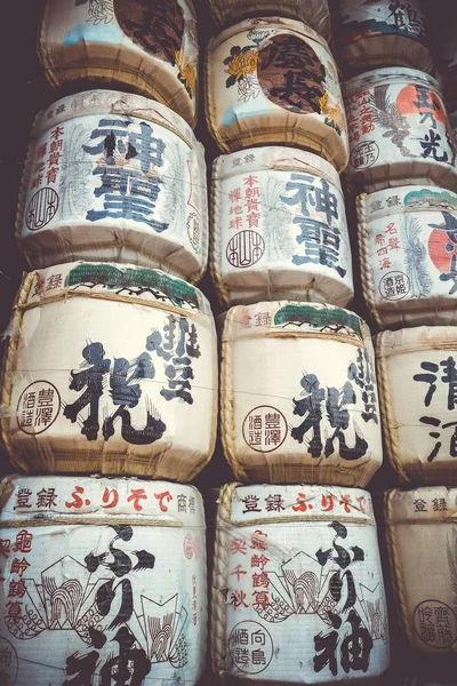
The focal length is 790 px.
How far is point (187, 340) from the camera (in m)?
2.261
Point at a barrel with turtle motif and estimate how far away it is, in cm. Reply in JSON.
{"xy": [297, 587], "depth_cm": 210.2}
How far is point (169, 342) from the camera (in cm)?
221.1
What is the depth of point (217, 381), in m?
2.390
